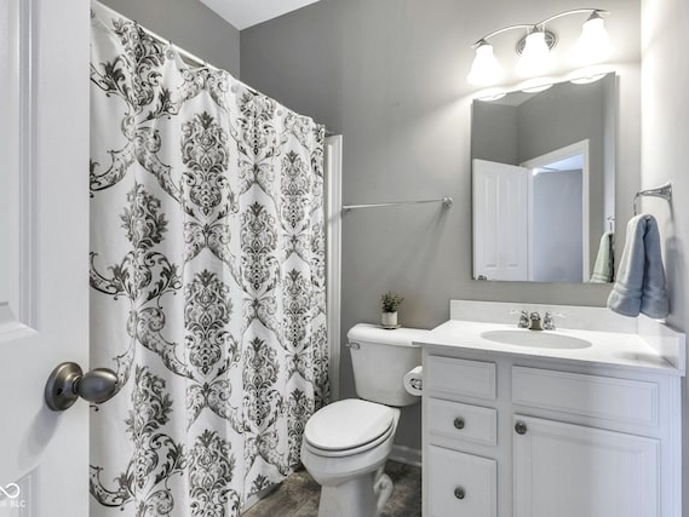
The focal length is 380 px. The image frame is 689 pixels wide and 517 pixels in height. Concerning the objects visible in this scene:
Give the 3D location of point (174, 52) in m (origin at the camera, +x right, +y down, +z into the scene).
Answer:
(-0.58, -0.70, 1.33)

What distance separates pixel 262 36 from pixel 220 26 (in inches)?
10.0

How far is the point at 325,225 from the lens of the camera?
2.24 m

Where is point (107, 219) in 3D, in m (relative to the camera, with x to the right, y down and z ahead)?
(-0.67, -0.11, 1.11)

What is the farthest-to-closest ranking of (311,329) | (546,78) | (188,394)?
1. (311,329)
2. (546,78)
3. (188,394)

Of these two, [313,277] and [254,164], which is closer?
[254,164]

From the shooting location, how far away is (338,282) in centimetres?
221

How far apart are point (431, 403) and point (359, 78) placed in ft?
5.75

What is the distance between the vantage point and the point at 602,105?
1580 millimetres

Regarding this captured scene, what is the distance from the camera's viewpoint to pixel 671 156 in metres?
1.15

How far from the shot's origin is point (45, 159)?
54 cm

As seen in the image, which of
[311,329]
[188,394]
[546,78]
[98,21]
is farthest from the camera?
[311,329]

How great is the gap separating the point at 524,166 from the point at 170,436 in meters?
1.79

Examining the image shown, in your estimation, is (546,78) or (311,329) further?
(311,329)

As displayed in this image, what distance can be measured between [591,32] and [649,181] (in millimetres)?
668

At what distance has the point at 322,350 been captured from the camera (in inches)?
84.7

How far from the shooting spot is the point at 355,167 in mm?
2189

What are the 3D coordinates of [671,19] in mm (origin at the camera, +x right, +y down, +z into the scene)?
(1020, -743, 1159)

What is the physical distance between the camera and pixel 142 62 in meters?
1.23

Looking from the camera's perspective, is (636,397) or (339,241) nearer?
(636,397)

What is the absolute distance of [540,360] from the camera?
124 cm

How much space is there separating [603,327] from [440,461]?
0.87 m

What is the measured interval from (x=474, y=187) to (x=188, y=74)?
4.30 ft
